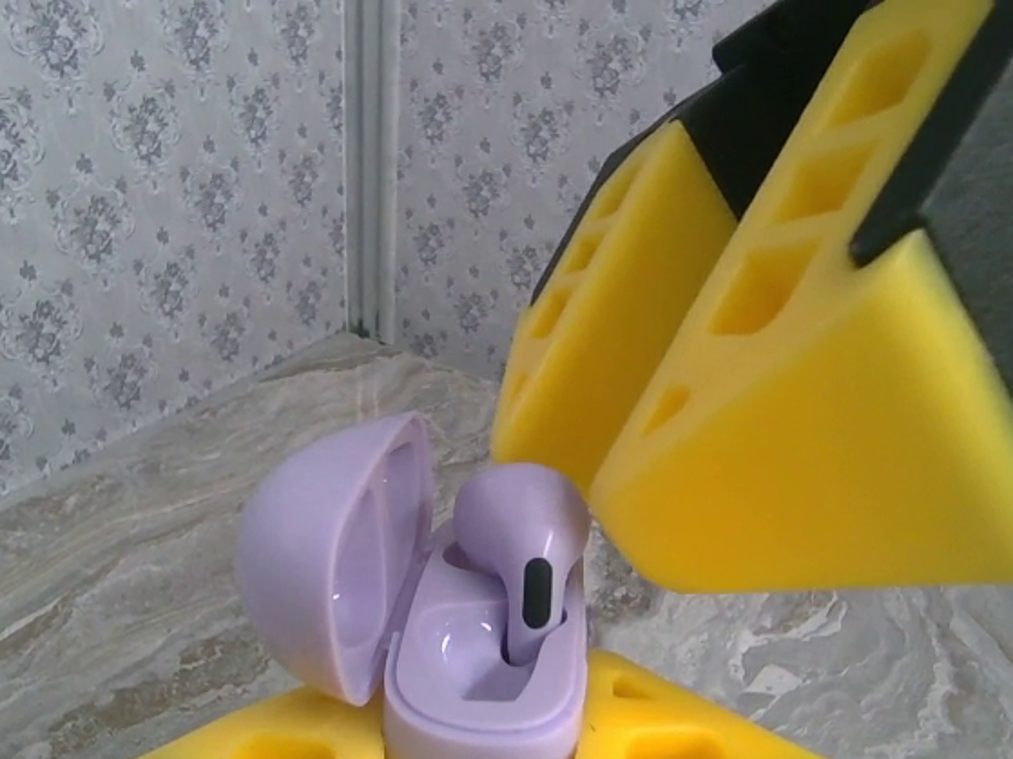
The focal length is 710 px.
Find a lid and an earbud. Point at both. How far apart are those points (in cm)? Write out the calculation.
Lid: at (336, 526), depth ≈ 6.6 cm
Earbud: at (520, 515), depth ≈ 8.1 cm
Difference across the image ≈ 1.8 cm
Depth difference = 8.1 - 6.6 = 1.5 cm
Total distance = sqrt(difference across the image^2 + depth difference^2) = sqrt(1.8^2 + 1.5^2) = 2.3 cm
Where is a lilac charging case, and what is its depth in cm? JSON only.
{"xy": [363, 596], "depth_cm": 7.4}
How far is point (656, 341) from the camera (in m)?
0.113
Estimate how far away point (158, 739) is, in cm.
35.9
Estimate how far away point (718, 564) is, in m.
0.073
